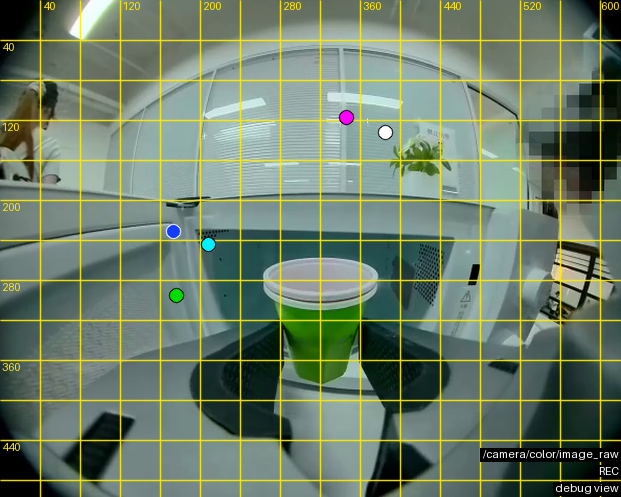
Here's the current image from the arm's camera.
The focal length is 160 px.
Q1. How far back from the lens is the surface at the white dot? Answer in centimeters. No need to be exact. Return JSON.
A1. {"answer_cm": 87}

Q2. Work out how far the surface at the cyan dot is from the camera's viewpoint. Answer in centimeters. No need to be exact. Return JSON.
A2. {"answer_cm": 20}

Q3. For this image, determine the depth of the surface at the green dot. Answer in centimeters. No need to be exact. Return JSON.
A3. {"answer_cm": 16}

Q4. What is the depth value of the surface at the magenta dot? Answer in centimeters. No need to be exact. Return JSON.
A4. {"answer_cm": 88}

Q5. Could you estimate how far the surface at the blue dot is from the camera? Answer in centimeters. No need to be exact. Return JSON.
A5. {"answer_cm": 15}

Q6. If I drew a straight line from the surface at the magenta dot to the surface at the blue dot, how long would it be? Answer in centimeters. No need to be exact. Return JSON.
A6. {"answer_cm": 122}

